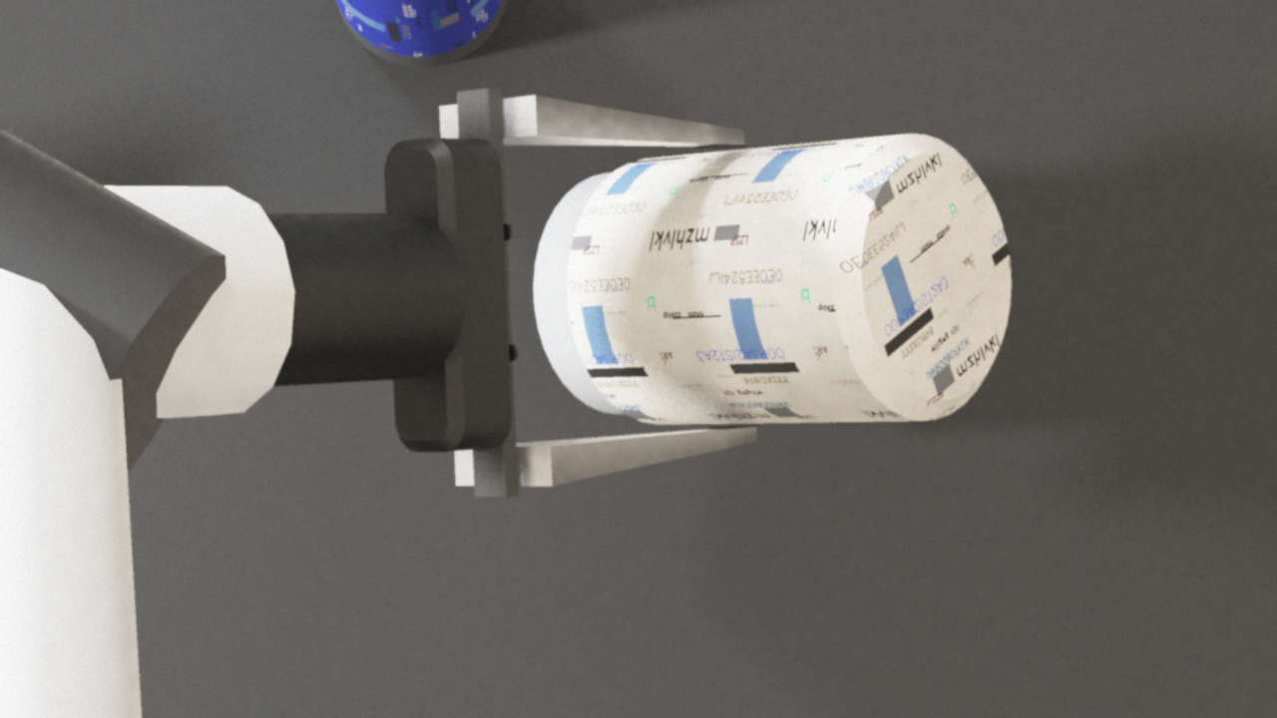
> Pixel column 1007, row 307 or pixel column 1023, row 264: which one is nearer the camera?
Pixel column 1007, row 307
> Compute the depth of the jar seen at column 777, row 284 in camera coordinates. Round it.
89 cm
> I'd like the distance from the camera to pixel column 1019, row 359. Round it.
107 cm
